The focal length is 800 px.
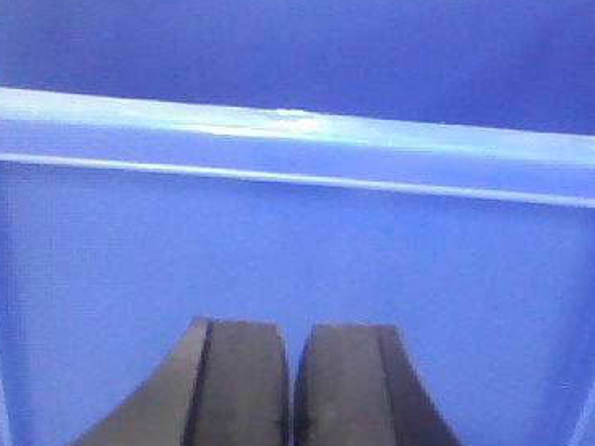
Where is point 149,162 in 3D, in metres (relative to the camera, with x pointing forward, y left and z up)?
(0.208, 0.039, 0.016)

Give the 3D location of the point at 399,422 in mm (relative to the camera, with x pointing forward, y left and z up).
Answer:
(93, -12, -23)

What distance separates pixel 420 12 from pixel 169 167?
36.1 centimetres

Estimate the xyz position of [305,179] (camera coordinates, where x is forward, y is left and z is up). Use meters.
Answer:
(0.211, -0.002, 0.012)

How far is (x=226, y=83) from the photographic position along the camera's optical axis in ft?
1.751

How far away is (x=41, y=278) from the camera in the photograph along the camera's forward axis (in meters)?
0.243

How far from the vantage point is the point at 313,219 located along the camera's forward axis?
230 mm

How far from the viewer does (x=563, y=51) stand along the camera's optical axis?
0.541 m

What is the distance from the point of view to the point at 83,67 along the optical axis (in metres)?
0.524

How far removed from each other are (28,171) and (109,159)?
0.092ft

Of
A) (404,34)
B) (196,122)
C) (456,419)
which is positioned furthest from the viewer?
(404,34)

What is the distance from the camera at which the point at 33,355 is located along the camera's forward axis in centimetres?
26.0

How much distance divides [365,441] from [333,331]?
0.085ft

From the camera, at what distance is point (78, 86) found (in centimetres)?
53.2

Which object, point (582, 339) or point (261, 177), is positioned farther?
point (582, 339)

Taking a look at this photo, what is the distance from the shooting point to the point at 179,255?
239mm

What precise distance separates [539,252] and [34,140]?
147mm

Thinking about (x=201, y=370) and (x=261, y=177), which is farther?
(x=261, y=177)

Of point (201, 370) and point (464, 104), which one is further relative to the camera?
point (464, 104)

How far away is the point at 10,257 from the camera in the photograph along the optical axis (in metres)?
0.238

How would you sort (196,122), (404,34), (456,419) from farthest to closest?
(404,34)
(456,419)
(196,122)

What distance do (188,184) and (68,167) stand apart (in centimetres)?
3.3

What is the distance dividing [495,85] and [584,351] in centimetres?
31.6
